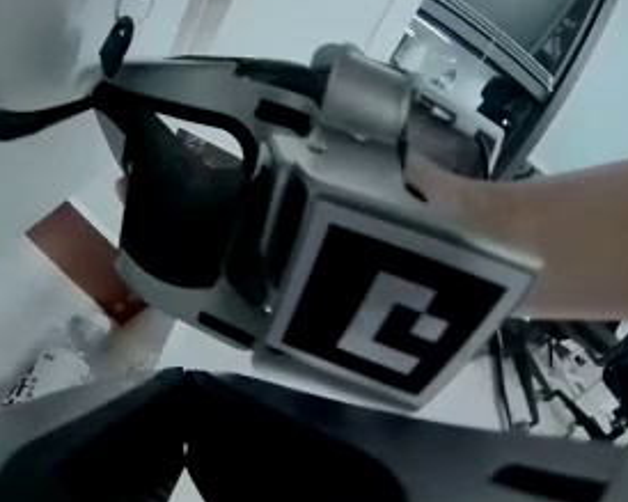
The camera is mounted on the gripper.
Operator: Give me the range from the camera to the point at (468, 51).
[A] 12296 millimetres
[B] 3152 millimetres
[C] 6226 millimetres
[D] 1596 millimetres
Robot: [D] 1596 millimetres
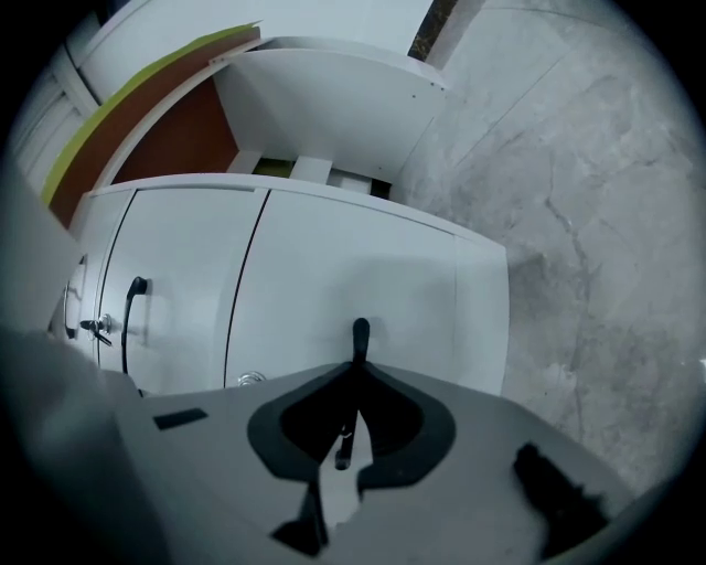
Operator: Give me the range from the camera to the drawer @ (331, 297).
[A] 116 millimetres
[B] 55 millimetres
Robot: [A] 116 millimetres
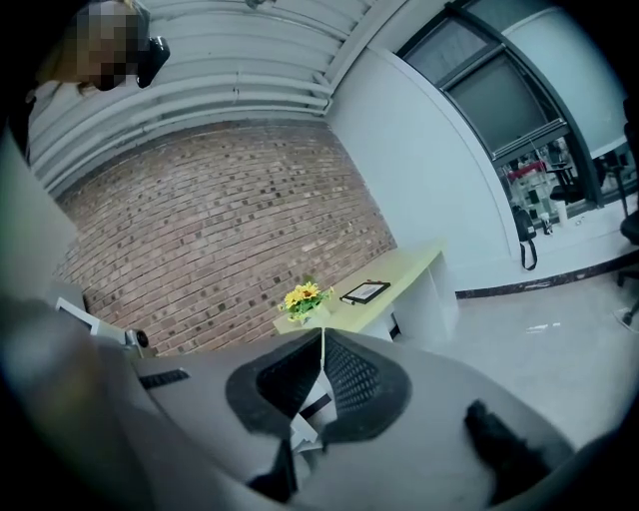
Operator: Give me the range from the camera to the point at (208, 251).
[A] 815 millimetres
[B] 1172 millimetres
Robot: [A] 815 millimetres
